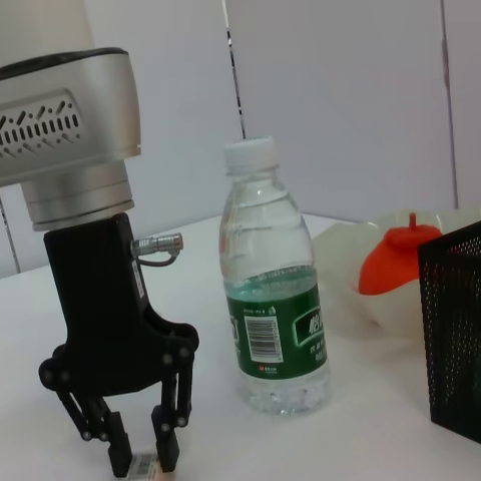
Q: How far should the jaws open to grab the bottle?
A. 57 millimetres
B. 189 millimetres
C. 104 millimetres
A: A
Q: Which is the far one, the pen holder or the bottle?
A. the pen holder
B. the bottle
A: B
